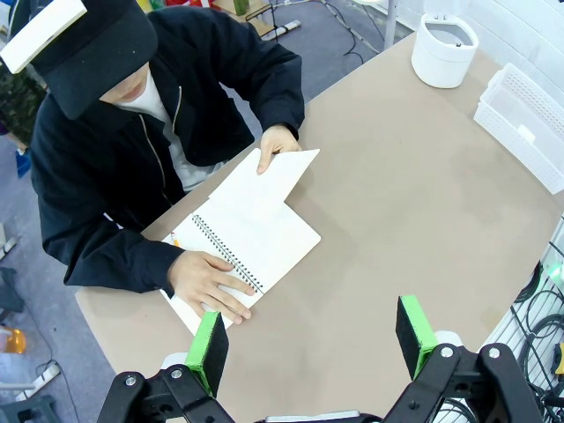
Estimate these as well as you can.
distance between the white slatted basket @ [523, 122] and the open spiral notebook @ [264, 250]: 0.689 m
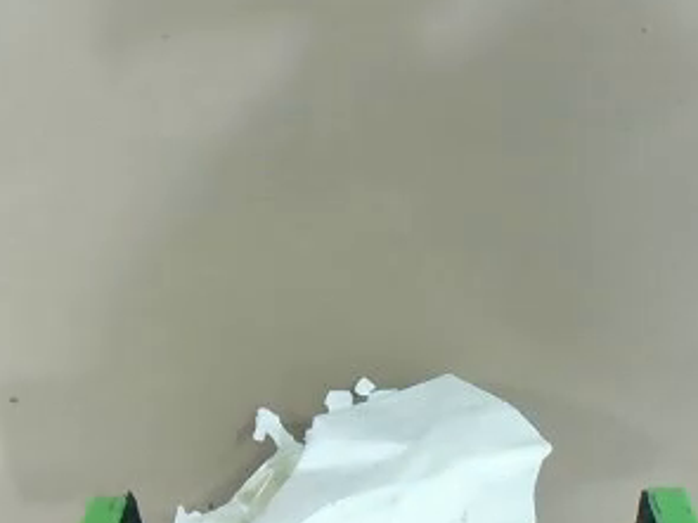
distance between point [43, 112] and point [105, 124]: 0.012 m
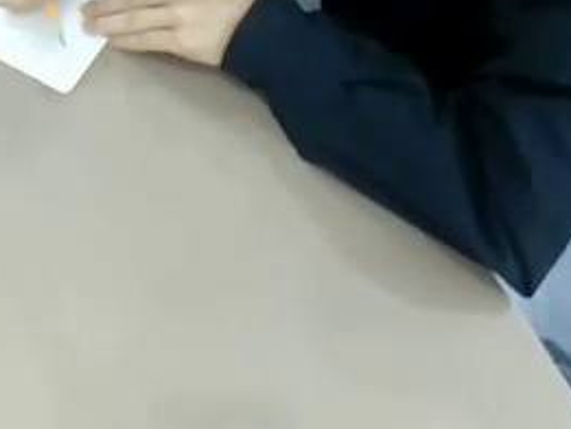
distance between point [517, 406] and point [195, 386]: 0.230 m
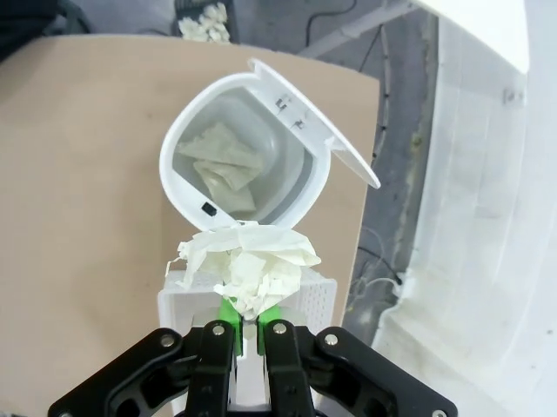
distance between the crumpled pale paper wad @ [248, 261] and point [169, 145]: 0.142 m
